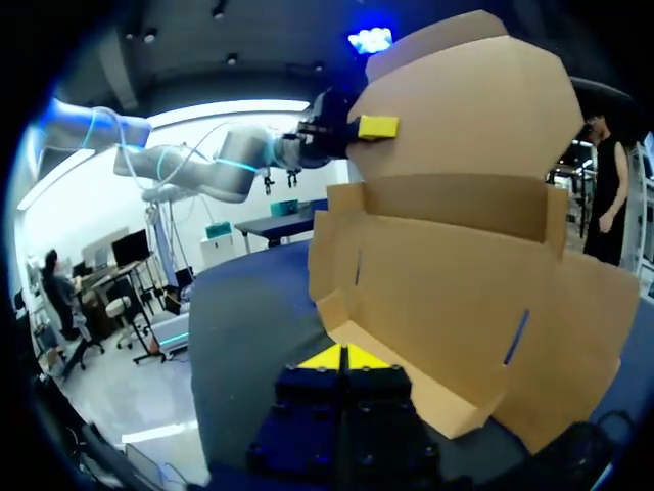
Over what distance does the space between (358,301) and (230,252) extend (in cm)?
267.2

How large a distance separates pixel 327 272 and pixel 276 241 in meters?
1.138

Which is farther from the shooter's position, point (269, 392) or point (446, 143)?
point (269, 392)

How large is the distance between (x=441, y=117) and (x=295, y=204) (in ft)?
7.108

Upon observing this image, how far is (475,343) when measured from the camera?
13.2cm

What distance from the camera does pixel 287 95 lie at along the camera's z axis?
2.561 meters

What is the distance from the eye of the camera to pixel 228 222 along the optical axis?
8.039 feet

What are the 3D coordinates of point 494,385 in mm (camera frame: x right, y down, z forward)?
(118, 95, 114)

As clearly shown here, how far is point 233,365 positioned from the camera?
20.8 centimetres

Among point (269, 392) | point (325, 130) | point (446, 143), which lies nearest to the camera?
point (446, 143)

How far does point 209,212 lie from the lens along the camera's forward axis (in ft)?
7.937

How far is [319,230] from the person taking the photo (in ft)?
0.968

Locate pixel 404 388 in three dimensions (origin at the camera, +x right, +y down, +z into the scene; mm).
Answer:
(24, 48, 70)

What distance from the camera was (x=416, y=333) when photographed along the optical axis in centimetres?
18.7

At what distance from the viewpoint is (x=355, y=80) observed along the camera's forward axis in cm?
247.4

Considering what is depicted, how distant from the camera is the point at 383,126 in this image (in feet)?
0.592

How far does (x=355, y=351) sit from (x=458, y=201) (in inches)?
5.18

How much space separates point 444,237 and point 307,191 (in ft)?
11.277

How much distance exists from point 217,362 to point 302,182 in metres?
3.384

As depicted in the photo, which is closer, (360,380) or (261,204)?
(360,380)

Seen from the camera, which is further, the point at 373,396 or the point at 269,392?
the point at 269,392

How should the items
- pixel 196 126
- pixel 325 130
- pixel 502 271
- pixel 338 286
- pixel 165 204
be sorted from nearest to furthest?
pixel 502 271 → pixel 325 130 → pixel 338 286 → pixel 165 204 → pixel 196 126

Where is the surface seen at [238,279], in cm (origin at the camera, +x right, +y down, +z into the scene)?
(-25.0, 4.1, 47.6)
